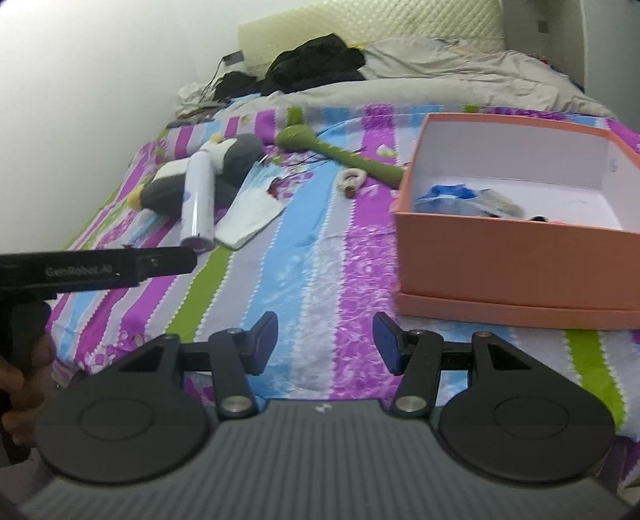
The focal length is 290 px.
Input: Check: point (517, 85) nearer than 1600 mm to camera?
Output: yes
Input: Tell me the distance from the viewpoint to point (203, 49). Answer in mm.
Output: about 1777 mm
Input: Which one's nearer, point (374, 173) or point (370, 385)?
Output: point (370, 385)
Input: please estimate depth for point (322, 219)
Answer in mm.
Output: about 457 mm
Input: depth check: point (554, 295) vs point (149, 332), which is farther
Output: point (149, 332)
